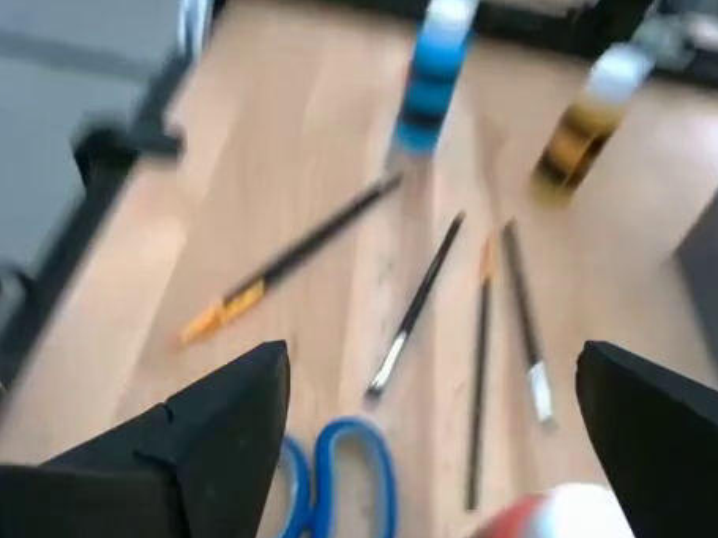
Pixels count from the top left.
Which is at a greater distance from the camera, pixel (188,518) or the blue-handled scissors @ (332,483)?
the blue-handled scissors @ (332,483)

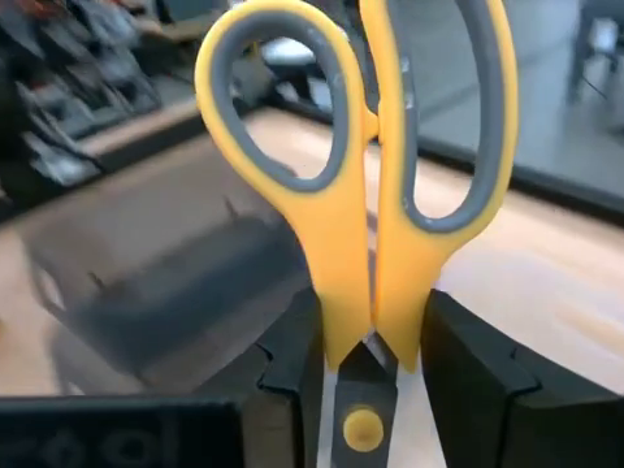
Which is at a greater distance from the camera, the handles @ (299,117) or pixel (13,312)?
the handles @ (299,117)

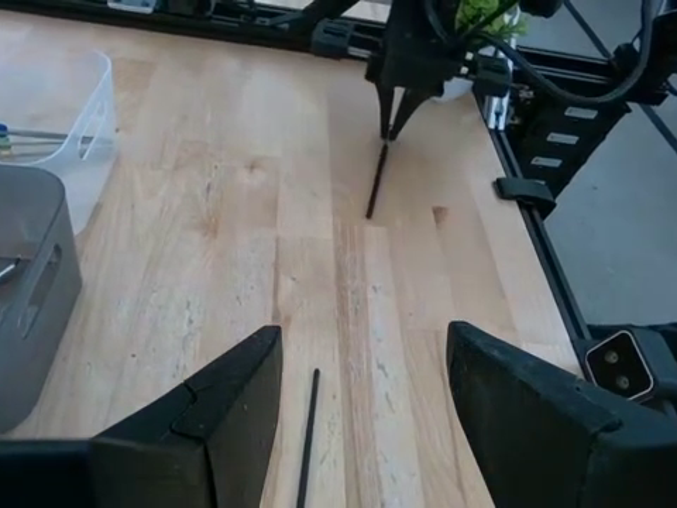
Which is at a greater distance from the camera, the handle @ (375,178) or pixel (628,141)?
pixel (628,141)

